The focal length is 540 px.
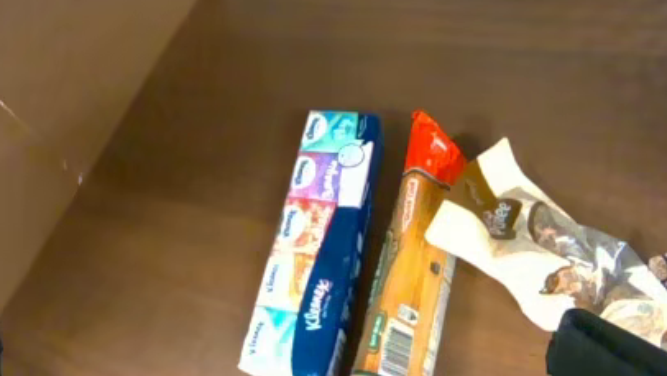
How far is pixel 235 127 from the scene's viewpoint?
652 mm

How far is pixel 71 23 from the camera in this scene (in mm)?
608

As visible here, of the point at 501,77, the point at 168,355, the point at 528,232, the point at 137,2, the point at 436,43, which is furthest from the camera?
the point at 137,2

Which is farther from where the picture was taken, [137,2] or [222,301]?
[137,2]

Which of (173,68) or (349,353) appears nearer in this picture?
(349,353)

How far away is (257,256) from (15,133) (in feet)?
1.01

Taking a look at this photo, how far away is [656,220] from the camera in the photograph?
476 mm

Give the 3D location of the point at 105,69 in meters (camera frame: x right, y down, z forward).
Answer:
(-0.300, -0.155, 0.672)

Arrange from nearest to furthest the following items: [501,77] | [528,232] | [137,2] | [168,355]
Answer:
[528,232]
[168,355]
[501,77]
[137,2]

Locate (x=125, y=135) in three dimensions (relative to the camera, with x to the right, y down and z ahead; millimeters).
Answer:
(-280, -70, 695)

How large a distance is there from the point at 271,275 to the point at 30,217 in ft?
1.09

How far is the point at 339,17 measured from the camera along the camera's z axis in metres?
0.71

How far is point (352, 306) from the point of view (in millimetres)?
478

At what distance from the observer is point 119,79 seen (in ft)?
2.29

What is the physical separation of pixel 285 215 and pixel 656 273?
30.3 centimetres

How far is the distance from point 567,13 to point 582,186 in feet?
0.75

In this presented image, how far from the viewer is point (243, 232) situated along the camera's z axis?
571 mm

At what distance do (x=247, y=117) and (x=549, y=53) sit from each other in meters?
0.35

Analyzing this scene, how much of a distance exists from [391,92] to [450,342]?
28.7 cm

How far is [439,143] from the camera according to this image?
50.0cm

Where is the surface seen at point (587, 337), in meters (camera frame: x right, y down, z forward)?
(0.037, 0.022, 0.082)

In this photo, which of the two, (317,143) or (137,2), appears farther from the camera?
(137,2)

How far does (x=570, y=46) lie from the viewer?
591mm
